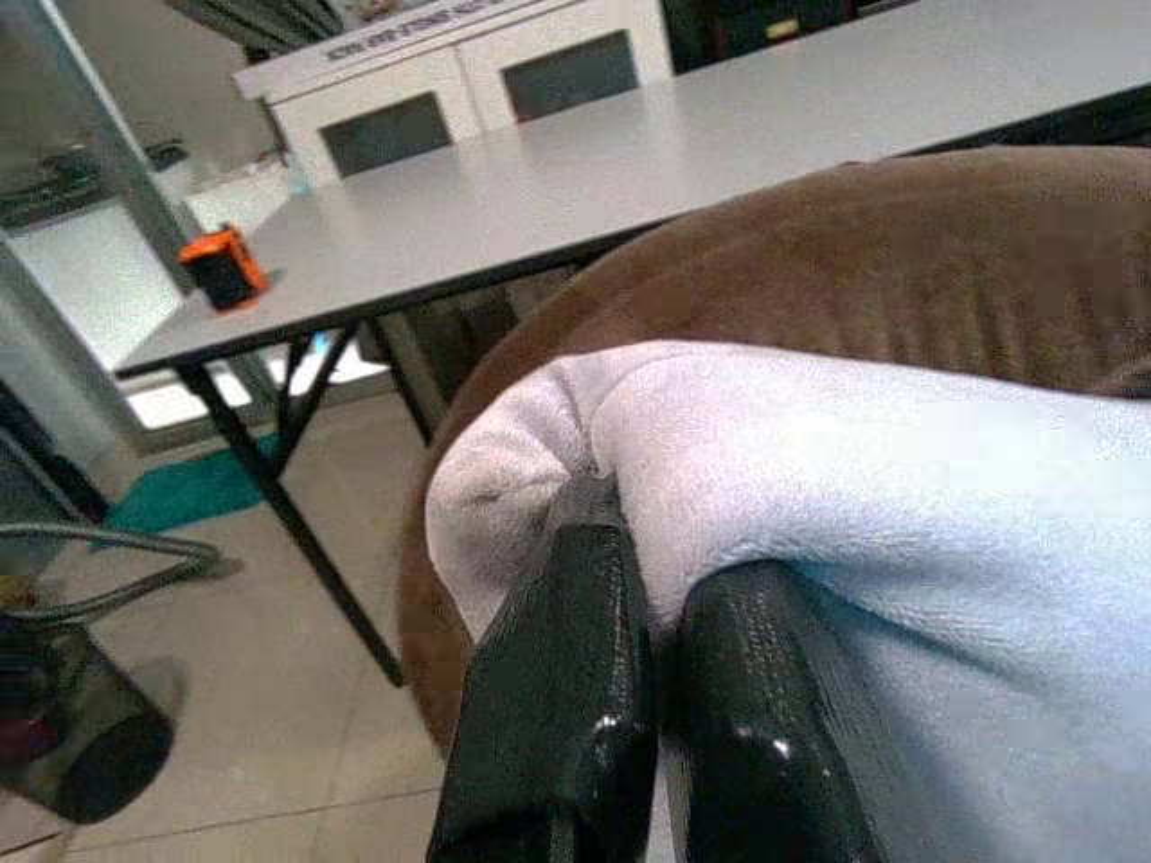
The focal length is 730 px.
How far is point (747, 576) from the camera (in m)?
0.067
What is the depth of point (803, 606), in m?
0.066
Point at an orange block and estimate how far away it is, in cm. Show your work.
Location: (223, 268)
Edges: (202, 234), (244, 304)
Apparent size = √((244 - 202)² + (304 - 234)²) = 82 px
True size ≈ 10.2 cm
Distance = focal length · true size / apparent size = 730 · 10.2 / 82 = 90.8 cm
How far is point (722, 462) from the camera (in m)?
0.076
